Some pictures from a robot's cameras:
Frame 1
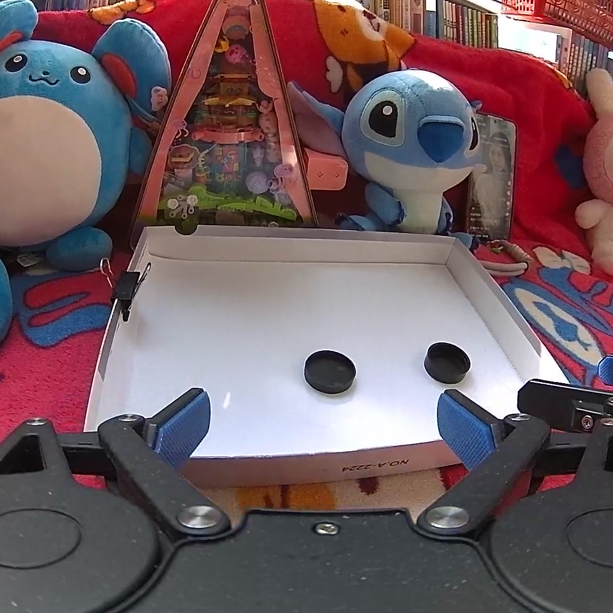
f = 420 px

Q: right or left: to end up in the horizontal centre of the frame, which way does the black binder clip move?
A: right
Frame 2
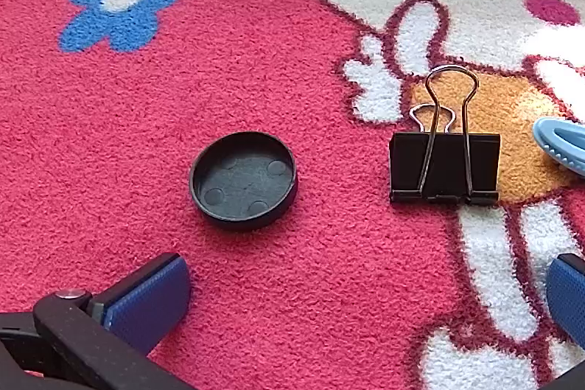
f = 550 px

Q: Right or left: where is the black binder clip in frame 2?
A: right
